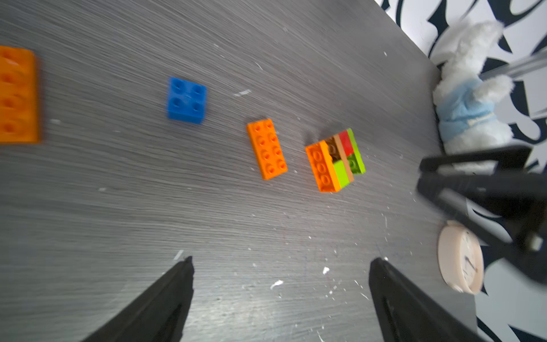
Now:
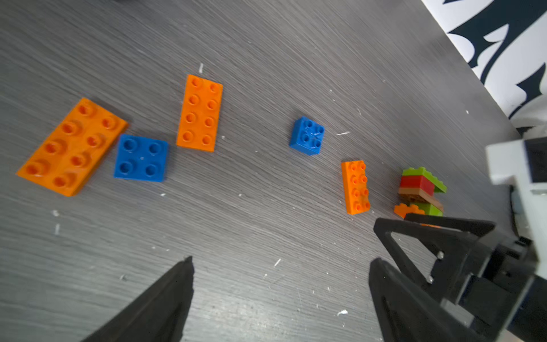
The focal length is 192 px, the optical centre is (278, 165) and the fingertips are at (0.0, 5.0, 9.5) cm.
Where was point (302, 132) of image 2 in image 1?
[170, 95]
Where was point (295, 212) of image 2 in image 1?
[193, 193]
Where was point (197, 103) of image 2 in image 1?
out of view
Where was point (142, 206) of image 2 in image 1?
out of view
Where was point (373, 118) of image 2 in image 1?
[279, 72]
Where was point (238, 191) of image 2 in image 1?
[98, 185]
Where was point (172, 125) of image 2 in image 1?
out of view
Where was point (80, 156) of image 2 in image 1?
out of view
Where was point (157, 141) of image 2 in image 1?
out of view
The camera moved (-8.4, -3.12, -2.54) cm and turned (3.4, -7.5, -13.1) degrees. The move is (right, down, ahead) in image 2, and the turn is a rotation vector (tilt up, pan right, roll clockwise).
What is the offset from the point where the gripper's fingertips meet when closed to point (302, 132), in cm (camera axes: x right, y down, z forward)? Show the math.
In image 1: (170, 95)
Lens distortion: small
Corrected for the turn = (170, 95) rotated by (-3.4, 7.5, 13.1) degrees = (218, 93)
Shift in x = 218 − 302 = -84 px
Pixels from centre = 218 − 278 = -60 px
Depth = (focal length × move right − pixels from centre × move ahead) / shift = (192 × (-8.4) − (-60) × (-2.54)) / (-84) = (-1612.8 − 152.4) / (-84) = -1765.2 / (-84) = 21.0 cm
Right of the camera ≈ 2.6 cm
Down from the camera ≈ -3.3 cm
Offset = (right, down, depth) − fingertips = (2.6, -3.3, 21.0) − (0.0, 5.0, 9.5) = (2.6, -8.3, 11.5) cm
Between the fingers? no
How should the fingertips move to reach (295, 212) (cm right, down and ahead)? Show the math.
In image 1: (193, 193)
Lens distortion: small
Corrected for the turn = (193, 193) rotated by (-3.4, 7.5, 13.1) degrees = (216, 187)
Shift in x = 216 − 295 = -79 px
Pixels from centre = 216 − 278 = -62 px
Depth = (focal length × move right − pixels from centre × move ahead) / shift = (192 × (-8.4) − (-62) × (-2.54)) / (-79) = (-1612.8 − 157.48) / (-79) = -1770.28 / (-79) = 22.4 cm
Right of the camera ≈ 2.0 cm
Down from the camera ≈ 5.2 cm
Offset = (right, down, depth) − fingertips = (2.0, 5.2, 22.4) − (0.0, 5.0, 9.5) = (2.0, 0.2, 12.9) cm
Between the fingers? no
